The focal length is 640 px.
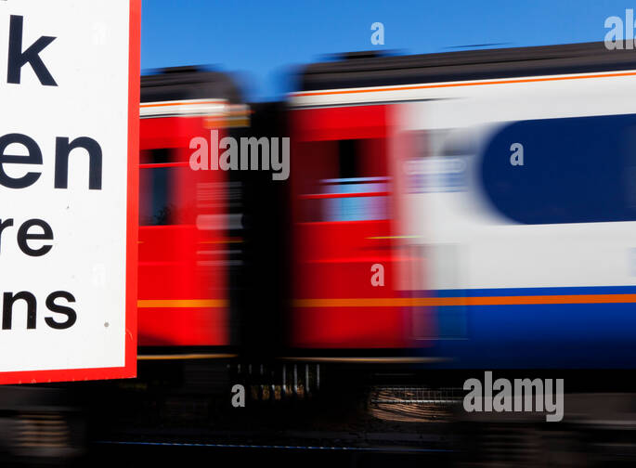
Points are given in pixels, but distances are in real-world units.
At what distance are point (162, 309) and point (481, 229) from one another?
2909 mm

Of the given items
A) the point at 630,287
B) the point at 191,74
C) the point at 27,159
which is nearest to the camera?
the point at 27,159

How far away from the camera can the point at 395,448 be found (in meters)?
7.21

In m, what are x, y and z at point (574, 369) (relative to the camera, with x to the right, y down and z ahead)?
(1.99, 1.05, 5.46)

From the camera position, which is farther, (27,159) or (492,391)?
(492,391)

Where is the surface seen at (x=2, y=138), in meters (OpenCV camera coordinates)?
(-0.79, -0.24, 1.51)

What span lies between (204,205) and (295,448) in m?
2.87

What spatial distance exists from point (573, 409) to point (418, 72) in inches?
121

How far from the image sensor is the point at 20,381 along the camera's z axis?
1.51 m

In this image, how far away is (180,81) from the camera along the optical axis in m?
6.20

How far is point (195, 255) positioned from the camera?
19.6 ft

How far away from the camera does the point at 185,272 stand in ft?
19.6

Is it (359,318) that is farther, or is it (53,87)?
(359,318)

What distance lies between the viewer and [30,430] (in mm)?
5812

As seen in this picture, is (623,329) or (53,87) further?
(623,329)

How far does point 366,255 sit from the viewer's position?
568 centimetres

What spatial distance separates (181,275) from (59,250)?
4.46 meters

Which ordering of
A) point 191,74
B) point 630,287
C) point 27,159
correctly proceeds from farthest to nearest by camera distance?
point 191,74 > point 630,287 > point 27,159

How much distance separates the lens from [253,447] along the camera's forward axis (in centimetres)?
700

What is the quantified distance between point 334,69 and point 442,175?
1.41 meters

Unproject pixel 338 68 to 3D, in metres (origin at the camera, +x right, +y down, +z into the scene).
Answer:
(0.18, -1.54, 5.98)

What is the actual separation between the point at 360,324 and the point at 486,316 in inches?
40.1

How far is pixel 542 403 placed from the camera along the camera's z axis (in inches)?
219
